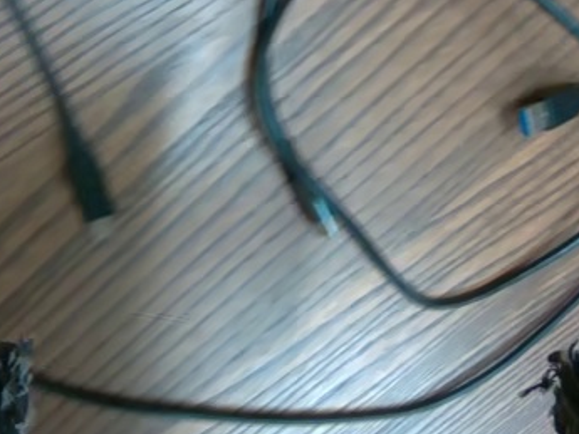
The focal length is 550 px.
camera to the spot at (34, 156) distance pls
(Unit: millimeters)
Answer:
It's about 197 millimeters away.
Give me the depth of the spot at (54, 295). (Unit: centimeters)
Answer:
The spot at (54, 295) sits about 21.0 centimeters away.
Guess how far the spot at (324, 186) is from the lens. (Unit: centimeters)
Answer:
I'd estimate 22.9 centimeters.
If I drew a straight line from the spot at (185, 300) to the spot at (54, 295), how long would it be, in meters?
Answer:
Just about 0.049 meters.
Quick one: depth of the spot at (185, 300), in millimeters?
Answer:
224 millimeters or so.
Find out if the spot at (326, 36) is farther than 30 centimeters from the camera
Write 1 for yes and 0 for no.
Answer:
0
